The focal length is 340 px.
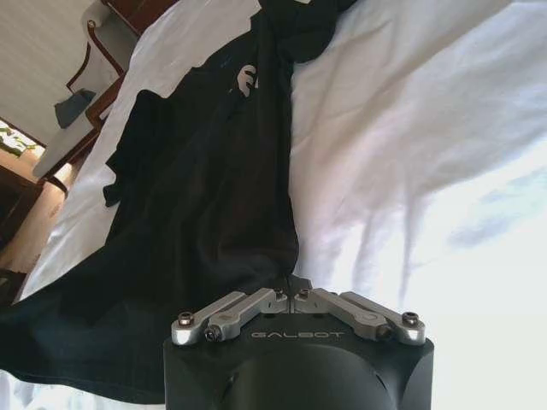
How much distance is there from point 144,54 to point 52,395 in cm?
119.1

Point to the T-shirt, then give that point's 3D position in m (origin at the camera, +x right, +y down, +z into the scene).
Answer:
[214,189], at (-0.066, -0.023, 0.401)

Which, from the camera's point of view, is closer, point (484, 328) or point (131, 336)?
point (484, 328)

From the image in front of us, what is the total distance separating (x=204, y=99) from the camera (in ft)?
2.000

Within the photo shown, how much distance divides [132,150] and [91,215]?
0.553ft

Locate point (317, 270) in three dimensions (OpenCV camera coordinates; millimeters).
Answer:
(39, 51, 275)

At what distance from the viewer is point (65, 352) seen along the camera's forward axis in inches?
12.60

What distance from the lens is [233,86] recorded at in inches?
20.60

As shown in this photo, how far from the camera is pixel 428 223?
0.782ft

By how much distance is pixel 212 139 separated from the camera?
45.6cm

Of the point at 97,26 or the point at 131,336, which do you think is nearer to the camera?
the point at 131,336

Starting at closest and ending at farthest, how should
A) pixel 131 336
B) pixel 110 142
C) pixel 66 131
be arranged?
pixel 131 336
pixel 110 142
pixel 66 131

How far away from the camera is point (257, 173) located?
0.338 metres

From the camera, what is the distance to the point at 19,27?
3167 millimetres

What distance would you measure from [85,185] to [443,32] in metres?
0.784

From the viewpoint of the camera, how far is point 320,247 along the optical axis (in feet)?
0.927

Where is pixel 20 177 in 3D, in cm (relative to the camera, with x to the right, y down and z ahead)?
(-333.8, -41.6, 442.2)

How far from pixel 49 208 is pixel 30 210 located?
86.2 cm
